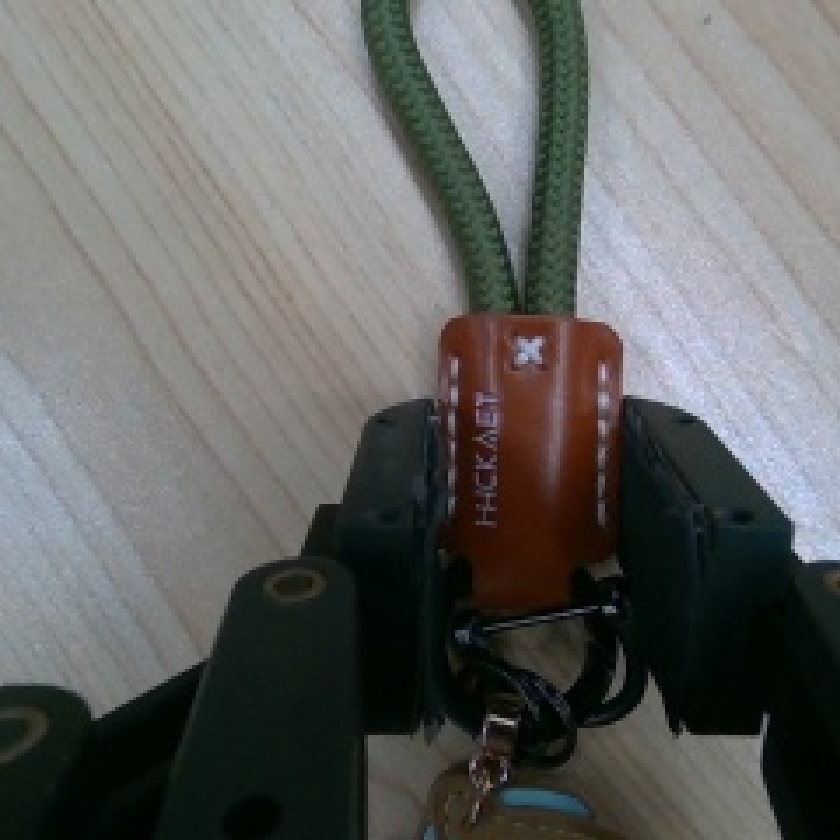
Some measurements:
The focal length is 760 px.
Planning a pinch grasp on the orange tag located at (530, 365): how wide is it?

20 millimeters.

